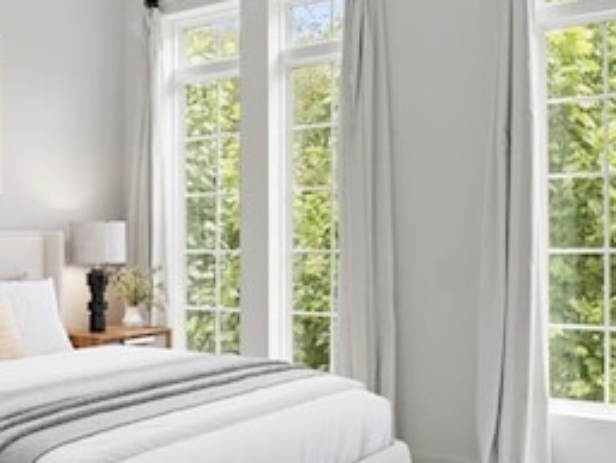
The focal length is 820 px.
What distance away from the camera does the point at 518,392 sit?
12.6ft

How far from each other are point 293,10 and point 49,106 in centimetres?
164

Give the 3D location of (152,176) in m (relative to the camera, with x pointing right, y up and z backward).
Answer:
(-1.03, 0.36, -5.48)

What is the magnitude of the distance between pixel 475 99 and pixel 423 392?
5.09ft

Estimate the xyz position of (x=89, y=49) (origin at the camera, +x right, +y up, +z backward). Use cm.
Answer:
(-143, 119, -547)

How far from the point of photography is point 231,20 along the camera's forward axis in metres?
5.33

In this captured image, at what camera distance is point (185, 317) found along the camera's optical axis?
17.9 ft

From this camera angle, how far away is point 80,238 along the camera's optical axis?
199 inches

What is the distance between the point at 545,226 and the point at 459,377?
0.90 metres

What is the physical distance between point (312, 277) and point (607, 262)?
171 centimetres

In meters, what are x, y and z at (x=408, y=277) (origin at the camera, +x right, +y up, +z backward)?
(0.54, -0.25, -4.38)

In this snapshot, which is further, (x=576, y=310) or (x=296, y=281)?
(x=296, y=281)

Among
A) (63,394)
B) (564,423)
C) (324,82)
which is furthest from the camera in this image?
(324,82)

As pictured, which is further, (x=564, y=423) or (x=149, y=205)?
(x=149, y=205)

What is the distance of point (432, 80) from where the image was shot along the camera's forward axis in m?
4.32

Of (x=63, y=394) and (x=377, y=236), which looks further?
(x=377, y=236)

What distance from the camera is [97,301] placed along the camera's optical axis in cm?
505

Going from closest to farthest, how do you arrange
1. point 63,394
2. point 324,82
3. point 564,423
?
point 63,394 → point 564,423 → point 324,82

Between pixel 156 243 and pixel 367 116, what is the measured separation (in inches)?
70.8

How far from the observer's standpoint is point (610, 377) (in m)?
3.89

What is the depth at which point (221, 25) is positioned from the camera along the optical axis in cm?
537

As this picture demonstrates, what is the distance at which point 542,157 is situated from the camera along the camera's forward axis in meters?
4.04

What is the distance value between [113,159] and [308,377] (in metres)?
2.83
